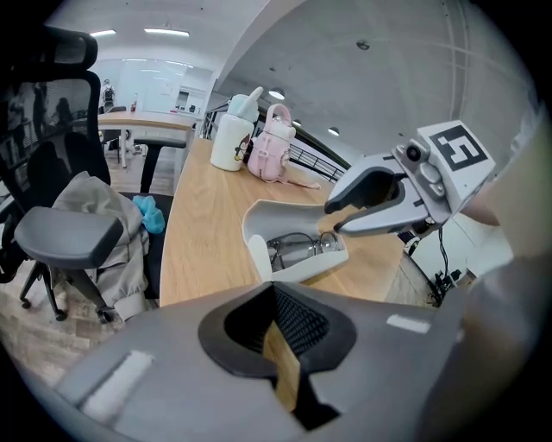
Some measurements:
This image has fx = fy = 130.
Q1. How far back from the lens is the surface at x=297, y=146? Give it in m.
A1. 6.723 meters or so.

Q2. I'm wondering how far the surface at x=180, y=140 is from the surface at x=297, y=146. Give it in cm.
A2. Close to 751.3 centimeters.

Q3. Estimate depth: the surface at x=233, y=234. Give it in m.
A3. 0.158 meters or so.

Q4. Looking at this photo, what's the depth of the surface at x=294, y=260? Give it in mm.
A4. About 162 millimeters from the camera.

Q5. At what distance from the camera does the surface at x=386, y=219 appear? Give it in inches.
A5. I'd say 4.1 inches.

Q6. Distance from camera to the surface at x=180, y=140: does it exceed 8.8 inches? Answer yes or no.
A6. Yes

